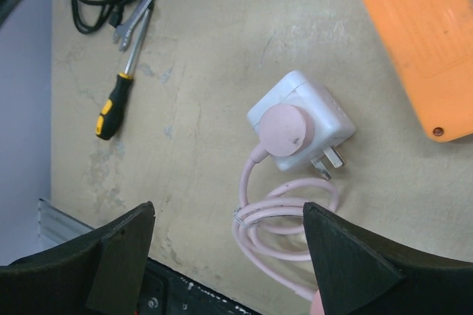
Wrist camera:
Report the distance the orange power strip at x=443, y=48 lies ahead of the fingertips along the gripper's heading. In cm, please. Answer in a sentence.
In the gripper's forward direction, the gap from the tips to the orange power strip at x=443, y=48 measures 8.8 centimeters.
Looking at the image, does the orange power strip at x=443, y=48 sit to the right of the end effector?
yes
